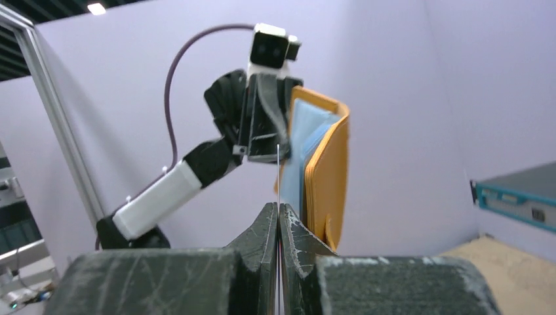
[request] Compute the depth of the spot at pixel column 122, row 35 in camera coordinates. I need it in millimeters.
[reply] 724 millimeters
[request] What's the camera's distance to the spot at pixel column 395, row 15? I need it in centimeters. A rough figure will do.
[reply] 81 centimeters
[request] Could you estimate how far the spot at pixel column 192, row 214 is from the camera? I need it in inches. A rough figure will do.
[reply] 30 inches
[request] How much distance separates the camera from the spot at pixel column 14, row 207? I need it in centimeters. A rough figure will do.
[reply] 98 centimeters
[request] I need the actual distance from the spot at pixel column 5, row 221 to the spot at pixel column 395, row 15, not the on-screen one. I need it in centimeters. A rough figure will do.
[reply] 145 centimeters
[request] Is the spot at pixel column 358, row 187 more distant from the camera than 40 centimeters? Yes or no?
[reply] yes
